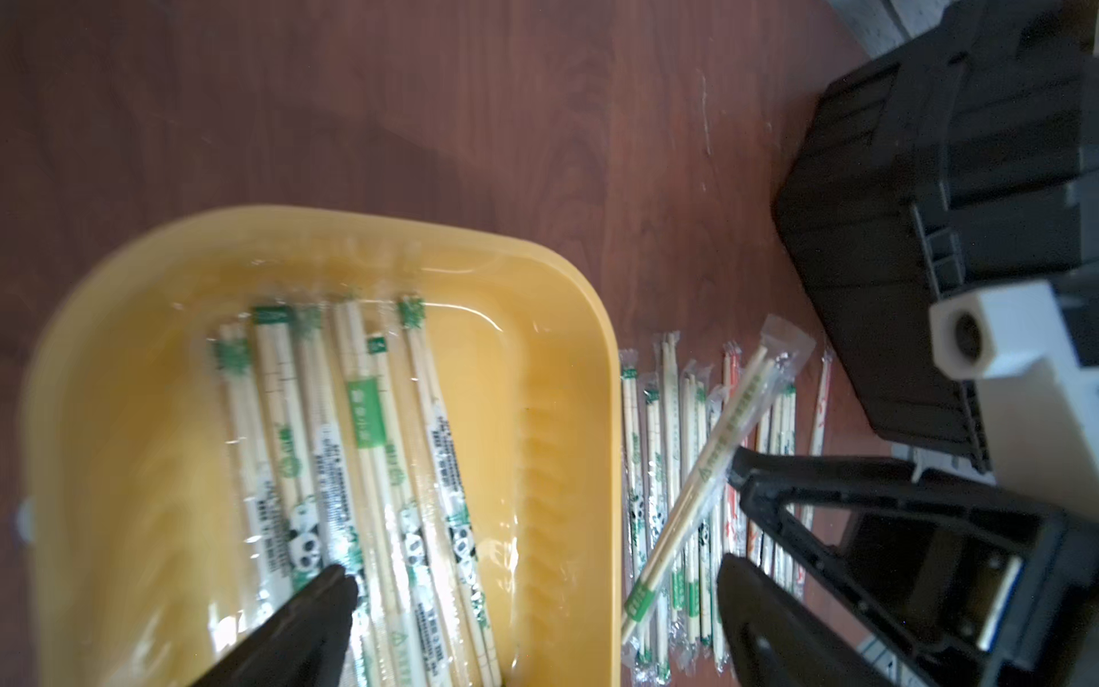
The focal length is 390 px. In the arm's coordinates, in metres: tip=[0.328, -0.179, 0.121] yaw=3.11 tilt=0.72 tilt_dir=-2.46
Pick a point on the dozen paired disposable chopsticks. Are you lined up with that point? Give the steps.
Dozen paired disposable chopsticks: at (368, 427)
Where the gripper would land if lowered straight down: (421, 458)
Gap right in the image ≈ -0.024 m
Gap up in the image ≈ 0.017 m
Image right, in the arm's axes = (cos(yaw), sin(yaw)) = (cos(3.11), sin(3.11)) = (-1.000, 0.032)
Image up, in the arm's axes = (-sin(yaw), cos(yaw)) = (-0.032, -1.000)
Move = gap right * image right + gap up * image up = -0.024 * (-1.000, 0.032) + 0.017 * (-0.032, -1.000) = (0.023, -0.018) m
New position = tip + move = (0.328, -0.179) + (0.023, -0.018) = (0.351, -0.197) m
Length of the move = sqrt(0.023^2 + (-0.018)^2) = 0.029 m
Lined up (within 0.02 m)? 0.029 >= 0.02, so no
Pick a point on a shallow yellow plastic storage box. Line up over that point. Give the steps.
Shallow yellow plastic storage box: at (553, 446)
Where the gripper would land if lowered straight down: (421, 458)
Gap right in the image ≈ 0.058 m
Gap up in the image ≈ 0.003 m
Image right, in the arm's axes = (cos(yaw), sin(yaw)) = (cos(3.11), sin(3.11)) = (-1.000, 0.032)
Image up, in the arm's axes = (-sin(yaw), cos(yaw)) = (-0.032, -1.000)
Move = gap right * image right + gap up * image up = 0.058 * (-1.000, 0.032) + 0.003 * (-0.032, -1.000) = (-0.058, -0.001) m
New position = tip + move = (0.328, -0.179) + (-0.058, -0.001) = (0.270, -0.180) m
Length of the move = sqrt((-0.058)^2 + (-0.001)^2) = 0.058 m
Lined up before moving (within 0.02 m)? 0.058 >= 0.02, so no
